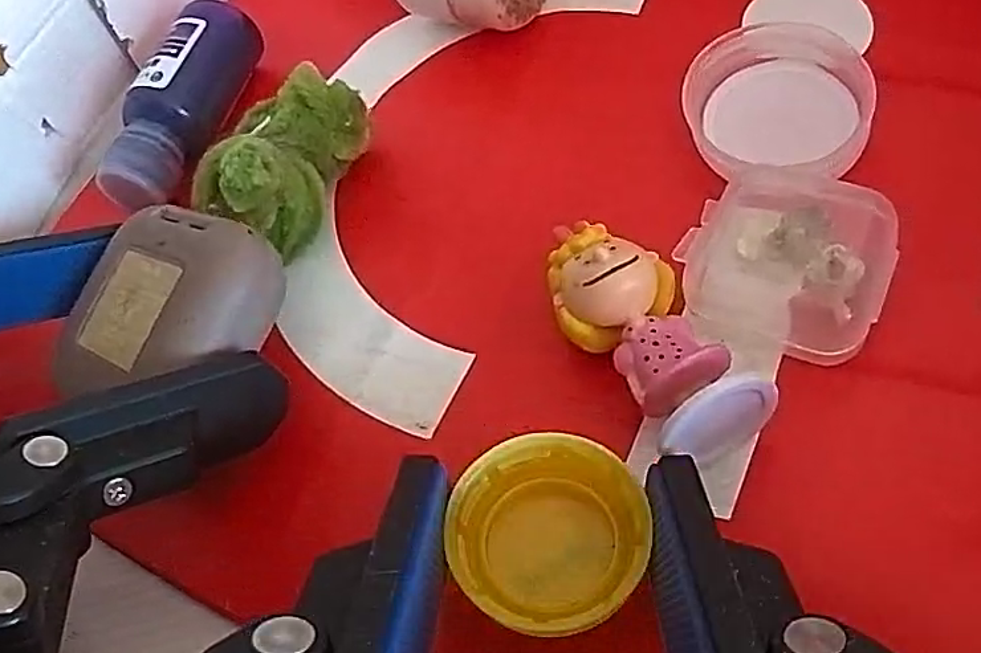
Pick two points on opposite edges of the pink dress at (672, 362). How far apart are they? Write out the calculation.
Physical span ≈ 1.5 cm
Edge pixels: (642, 318), (693, 392)
Span in the image = √((693 − 642)² + (392 − 318)²) = 90 px
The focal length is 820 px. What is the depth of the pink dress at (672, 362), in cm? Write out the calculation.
Depth = focal length × physical span ÷ span in the image = 820 × 1.5 ÷ 90 = 13.7 cm
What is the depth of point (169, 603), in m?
0.128
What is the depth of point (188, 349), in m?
0.138
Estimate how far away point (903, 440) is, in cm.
12.5
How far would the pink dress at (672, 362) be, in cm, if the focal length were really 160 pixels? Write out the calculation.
Depth = focal length × physical span ÷ span in the image = 160 × 1.5 ÷ 90 = 2.7 cm
